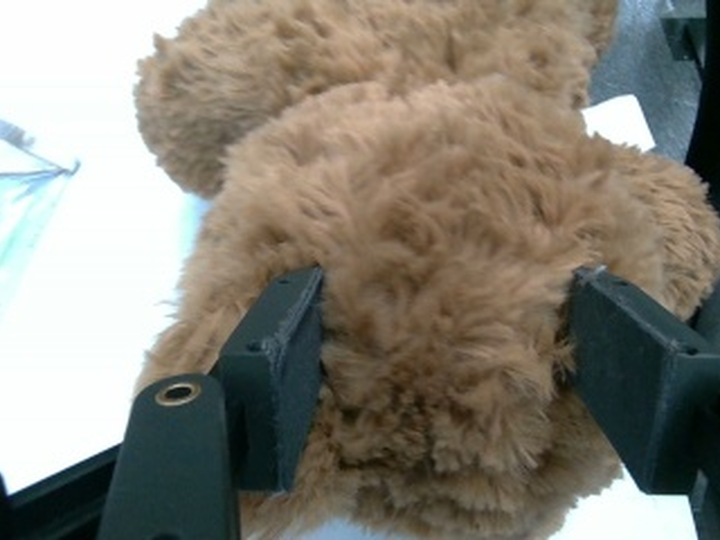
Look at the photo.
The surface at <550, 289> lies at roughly 3.6 in from the camera.
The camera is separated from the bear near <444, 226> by 3.7 in.
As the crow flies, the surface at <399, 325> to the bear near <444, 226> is 0.8 in.
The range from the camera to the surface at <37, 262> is 10.1 in.
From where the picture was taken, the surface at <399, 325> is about 3.6 in away.
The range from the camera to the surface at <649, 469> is 2.7 in.
